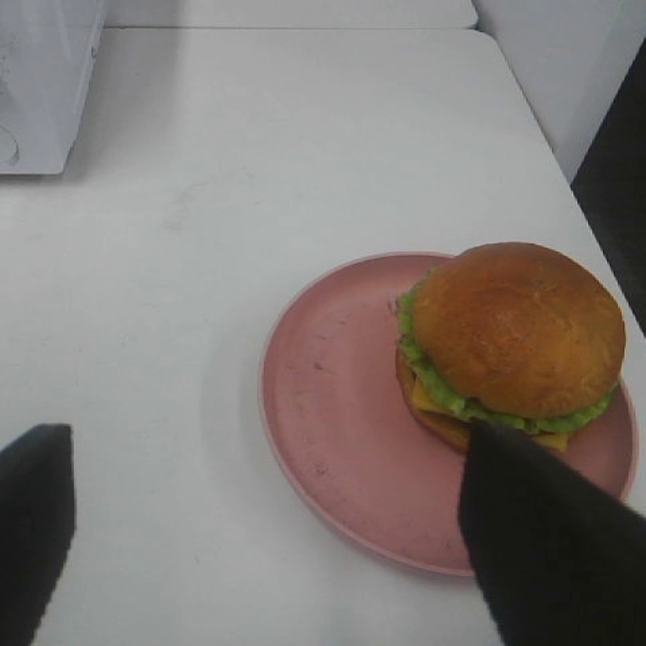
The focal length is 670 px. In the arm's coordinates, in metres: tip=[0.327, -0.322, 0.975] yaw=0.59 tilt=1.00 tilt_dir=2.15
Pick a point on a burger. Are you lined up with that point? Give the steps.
Burger: at (510, 343)
Going straight down, the gripper lands: below the image
Offset right in the image ≈ 0.119 m
Offset up in the image ≈ 0.119 m
Image right, in the arm's axes = (cos(yaw), sin(yaw)) = (cos(0.59), sin(0.59)) = (0.831, 0.556)
Image up, in the arm's axes = (-sin(yaw), cos(yaw)) = (-0.556, 0.831)
Move = offset right · image right + offset up · image up = 0.119 · (0.831, 0.556) + 0.119 · (-0.556, 0.831) = (0.033, 0.165) m
New position = tip + move = (0.327, -0.322) + (0.033, 0.165) = (0.360, -0.157) m
Distance to move = √(0.033² + 0.165²) = 0.168 m
Lined up (within 0.02 m)? 0.168 ≥ 0.02, so no
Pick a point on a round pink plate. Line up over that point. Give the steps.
Round pink plate: at (342, 405)
Going straight down, the gripper lands: below the image
Offset right in the image ≈ 0.055 m
Offset up in the image ≈ 0.131 m
Image right, in the arm's axes = (cos(yaw), sin(yaw)) = (cos(0.59), sin(0.59)) = (0.831, 0.556)
Image up, in the arm's axes = (-sin(yaw), cos(yaw)) = (-0.556, 0.831)
Move = offset right · image right + offset up · image up = 0.055 · (0.831, 0.556) + 0.131 · (-0.556, 0.831) = (-0.027, 0.139) m
New position = tip + move = (0.327, -0.322) + (-0.027, 0.139) = (0.300, -0.183) m
Distance to move = √((-0.027)² + 0.139²) = 0.142 m
Already lined up (within 0.02 m)? 0.142 ≥ 0.02, so no
